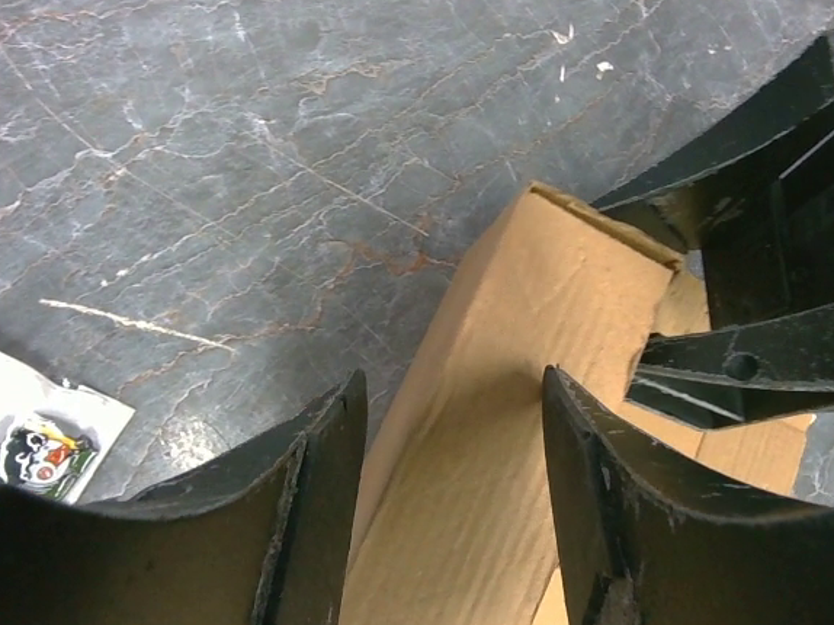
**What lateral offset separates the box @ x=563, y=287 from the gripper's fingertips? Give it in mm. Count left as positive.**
-30

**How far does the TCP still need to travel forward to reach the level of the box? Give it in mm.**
24

